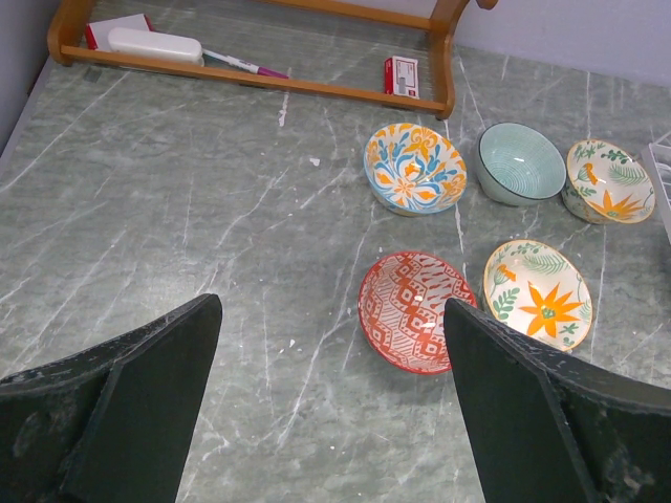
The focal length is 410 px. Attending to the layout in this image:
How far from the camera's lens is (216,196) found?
1.486ft

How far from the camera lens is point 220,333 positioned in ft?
1.288

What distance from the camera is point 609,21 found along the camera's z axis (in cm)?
61.9

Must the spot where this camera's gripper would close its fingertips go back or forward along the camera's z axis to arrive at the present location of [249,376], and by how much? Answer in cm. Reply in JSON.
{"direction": "forward", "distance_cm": 23.2}

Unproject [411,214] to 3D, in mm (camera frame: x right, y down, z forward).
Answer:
(88, -46, 469)

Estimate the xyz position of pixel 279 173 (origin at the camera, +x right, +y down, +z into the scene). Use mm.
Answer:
(-65, -95, 481)

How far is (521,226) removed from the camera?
0.517 meters

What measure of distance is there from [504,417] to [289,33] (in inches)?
24.04

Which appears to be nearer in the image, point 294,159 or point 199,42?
point 294,159

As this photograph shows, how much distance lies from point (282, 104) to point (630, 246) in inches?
19.48

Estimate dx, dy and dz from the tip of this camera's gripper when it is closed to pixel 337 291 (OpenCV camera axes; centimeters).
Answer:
(0.1, 2.1, 28.4)

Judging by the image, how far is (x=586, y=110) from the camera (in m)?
0.641

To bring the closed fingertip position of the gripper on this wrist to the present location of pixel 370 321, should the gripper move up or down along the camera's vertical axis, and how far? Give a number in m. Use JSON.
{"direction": "down", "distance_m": 0.047}

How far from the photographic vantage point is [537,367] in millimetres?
84

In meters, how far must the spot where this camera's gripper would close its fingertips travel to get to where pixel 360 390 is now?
0.271

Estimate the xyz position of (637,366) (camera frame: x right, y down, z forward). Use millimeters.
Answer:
(347, 128, 464)

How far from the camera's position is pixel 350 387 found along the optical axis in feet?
1.293

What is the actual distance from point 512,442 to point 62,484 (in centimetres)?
8.9

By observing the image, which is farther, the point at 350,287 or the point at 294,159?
the point at 294,159

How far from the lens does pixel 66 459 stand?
0.067 meters

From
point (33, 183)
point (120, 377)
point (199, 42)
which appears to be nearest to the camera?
point (120, 377)

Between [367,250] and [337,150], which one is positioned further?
[337,150]

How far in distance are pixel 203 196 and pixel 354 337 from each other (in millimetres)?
224

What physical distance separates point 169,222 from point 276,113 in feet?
0.643

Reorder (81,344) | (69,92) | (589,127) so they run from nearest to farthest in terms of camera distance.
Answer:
(81,344)
(69,92)
(589,127)

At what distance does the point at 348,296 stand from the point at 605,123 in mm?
523

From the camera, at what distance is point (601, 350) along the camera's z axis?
1.518ft
